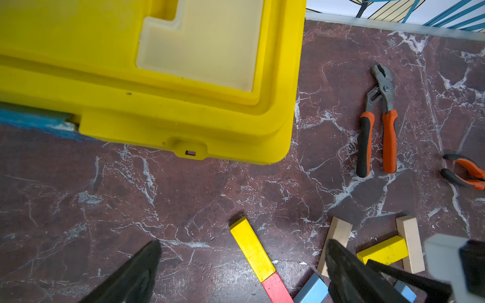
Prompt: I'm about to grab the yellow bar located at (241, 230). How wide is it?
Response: 29 mm

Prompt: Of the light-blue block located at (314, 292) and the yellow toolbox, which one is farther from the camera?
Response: The light-blue block

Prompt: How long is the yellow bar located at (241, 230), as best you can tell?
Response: 95 mm

